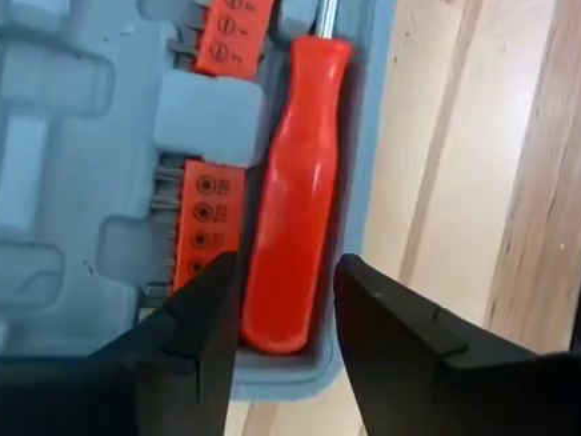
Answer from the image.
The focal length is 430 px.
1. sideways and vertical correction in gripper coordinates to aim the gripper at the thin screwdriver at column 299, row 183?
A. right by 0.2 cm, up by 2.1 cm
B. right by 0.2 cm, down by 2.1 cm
A
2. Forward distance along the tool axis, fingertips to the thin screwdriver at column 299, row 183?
1.2 cm.
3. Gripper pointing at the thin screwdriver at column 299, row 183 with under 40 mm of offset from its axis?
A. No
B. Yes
B
